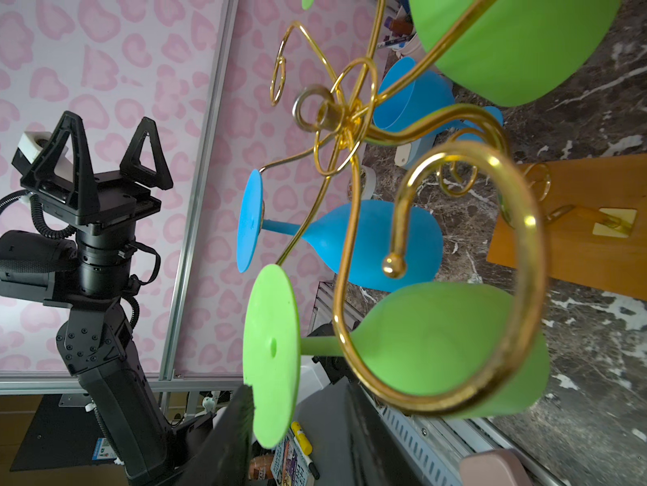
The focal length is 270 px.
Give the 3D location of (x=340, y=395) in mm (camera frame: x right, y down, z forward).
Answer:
(34, 324, 624)

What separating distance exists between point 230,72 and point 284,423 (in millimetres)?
705

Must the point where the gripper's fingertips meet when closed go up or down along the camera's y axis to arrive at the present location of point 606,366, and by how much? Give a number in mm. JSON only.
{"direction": "down", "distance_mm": 59}

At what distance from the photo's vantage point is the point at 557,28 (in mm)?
168

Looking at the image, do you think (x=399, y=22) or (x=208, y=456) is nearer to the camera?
(x=208, y=456)

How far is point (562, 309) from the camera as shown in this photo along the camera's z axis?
1.059 ft

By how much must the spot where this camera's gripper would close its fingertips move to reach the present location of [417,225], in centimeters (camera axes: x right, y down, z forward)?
(8.9, -6.5, 15.2)

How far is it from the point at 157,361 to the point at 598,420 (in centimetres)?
80.4

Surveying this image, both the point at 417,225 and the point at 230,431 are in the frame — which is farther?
the point at 417,225

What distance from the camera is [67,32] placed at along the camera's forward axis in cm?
48.1

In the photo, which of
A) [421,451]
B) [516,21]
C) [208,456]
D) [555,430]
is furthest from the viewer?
[421,451]

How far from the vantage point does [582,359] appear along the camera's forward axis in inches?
11.89

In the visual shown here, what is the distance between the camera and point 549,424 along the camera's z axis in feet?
1.03

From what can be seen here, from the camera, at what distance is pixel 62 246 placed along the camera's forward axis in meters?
0.28

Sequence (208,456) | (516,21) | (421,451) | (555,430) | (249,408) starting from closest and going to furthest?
(208,456)
(249,408)
(516,21)
(555,430)
(421,451)

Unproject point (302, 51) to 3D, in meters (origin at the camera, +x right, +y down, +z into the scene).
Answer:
(-0.057, -0.445, 0.676)

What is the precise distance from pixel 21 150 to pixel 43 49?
0.40m

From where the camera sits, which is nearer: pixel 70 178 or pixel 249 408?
pixel 249 408

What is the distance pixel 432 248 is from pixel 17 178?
766mm

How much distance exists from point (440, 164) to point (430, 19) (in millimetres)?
157

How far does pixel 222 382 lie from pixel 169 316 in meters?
0.23

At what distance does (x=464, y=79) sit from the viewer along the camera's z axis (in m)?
0.20

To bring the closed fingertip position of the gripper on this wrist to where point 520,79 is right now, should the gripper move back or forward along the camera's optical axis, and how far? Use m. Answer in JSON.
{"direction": "forward", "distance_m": 0.097}

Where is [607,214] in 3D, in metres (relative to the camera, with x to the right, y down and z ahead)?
(0.265, -0.025, 0.286)

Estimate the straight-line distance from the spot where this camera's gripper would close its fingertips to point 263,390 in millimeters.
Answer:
43

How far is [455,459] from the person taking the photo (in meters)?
0.39

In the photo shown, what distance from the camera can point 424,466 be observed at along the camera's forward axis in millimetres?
428
